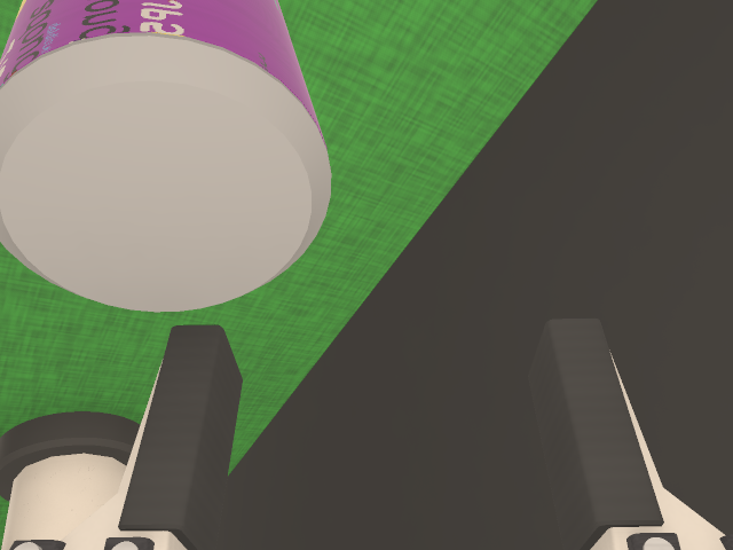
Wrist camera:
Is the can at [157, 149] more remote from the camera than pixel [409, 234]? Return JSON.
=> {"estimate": false}
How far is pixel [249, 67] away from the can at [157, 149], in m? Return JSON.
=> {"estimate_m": 0.017}
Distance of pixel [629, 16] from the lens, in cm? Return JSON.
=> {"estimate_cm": 50.0}
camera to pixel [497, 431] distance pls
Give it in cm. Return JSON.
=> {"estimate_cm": 52.8}
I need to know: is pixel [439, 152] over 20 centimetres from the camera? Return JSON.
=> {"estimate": true}
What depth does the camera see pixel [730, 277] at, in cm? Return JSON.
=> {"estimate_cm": 38.6}
